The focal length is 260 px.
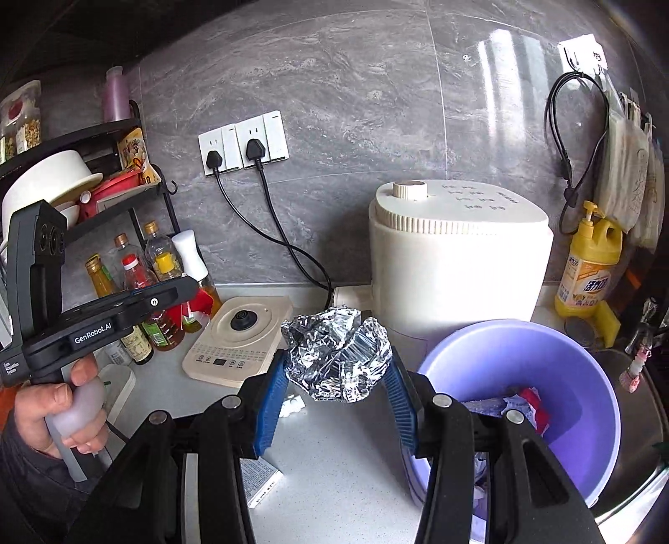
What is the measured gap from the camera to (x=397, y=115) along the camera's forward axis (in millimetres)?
325

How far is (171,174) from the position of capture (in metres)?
0.434

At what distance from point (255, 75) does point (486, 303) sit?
0.476m

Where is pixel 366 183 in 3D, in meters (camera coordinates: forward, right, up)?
(0.399, 0.054, 0.170)

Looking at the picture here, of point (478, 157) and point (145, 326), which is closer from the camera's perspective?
point (478, 157)

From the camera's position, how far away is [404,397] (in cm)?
8.3

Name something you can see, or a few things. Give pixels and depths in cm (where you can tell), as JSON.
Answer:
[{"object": "cream air fryer", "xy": [456, 260], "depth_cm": 19.3}, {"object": "purple basin", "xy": [586, 377]}]

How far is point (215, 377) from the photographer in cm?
36.9

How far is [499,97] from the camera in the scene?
26.2 centimetres

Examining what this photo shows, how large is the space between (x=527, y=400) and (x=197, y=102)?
2.190 feet

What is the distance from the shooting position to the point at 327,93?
1.057 feet

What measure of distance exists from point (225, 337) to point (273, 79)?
472 mm

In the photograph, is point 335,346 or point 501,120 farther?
point 501,120

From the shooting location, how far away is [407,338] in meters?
0.254

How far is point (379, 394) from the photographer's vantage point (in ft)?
1.133

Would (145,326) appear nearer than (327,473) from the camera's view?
No

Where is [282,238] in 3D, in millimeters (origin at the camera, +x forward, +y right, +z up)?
(484, -101, 93)

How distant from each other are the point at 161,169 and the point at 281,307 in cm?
40.4
